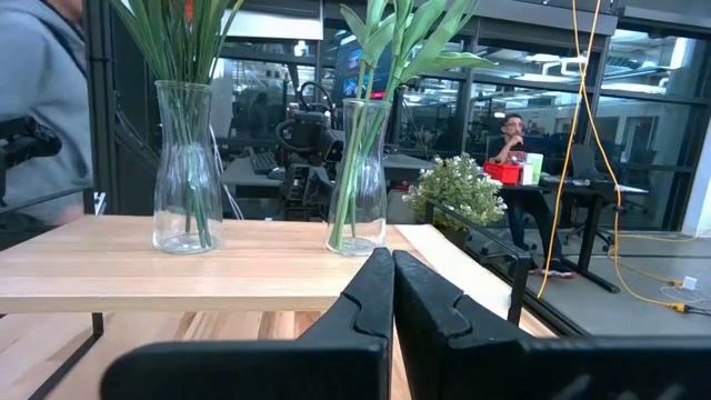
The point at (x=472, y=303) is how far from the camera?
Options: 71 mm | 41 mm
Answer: 71 mm
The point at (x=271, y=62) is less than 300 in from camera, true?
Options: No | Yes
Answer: Yes
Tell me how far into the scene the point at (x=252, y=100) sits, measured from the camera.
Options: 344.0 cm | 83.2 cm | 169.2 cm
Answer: 344.0 cm
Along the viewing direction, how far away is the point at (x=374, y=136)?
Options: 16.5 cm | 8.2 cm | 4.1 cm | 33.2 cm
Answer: 33.2 cm
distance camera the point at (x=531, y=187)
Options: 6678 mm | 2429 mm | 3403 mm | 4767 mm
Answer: 2429 mm
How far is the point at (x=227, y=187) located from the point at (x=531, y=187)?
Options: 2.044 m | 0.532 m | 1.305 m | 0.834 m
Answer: 2.044 m
